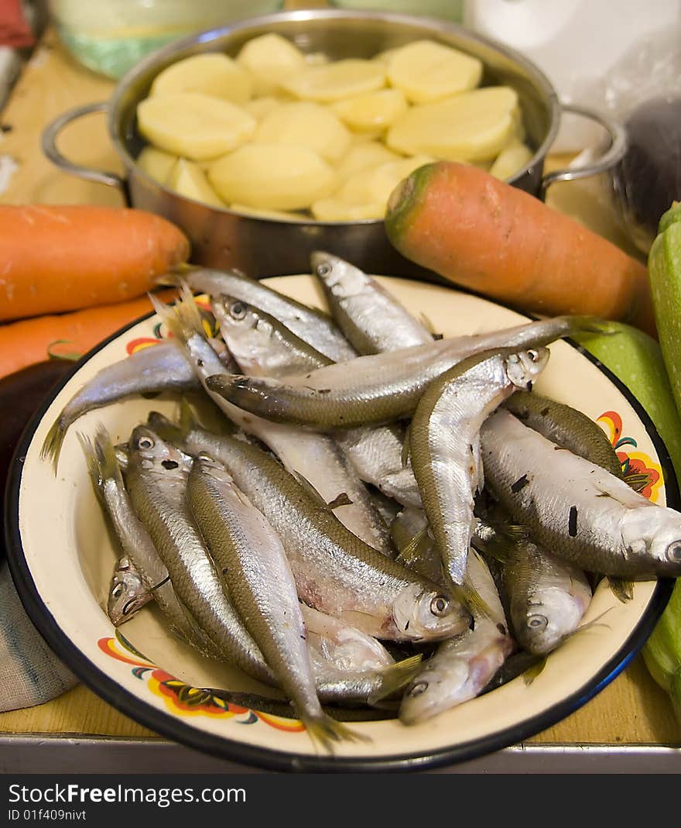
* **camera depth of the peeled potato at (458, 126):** 65.9 centimeters
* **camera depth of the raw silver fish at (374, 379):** 51.0 centimeters
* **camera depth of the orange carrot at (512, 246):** 58.1 centimeters
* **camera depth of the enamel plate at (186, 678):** 47.7 centimeters
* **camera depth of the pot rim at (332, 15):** 73.7 centimeters
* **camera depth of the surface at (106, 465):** 51.0 centimeters
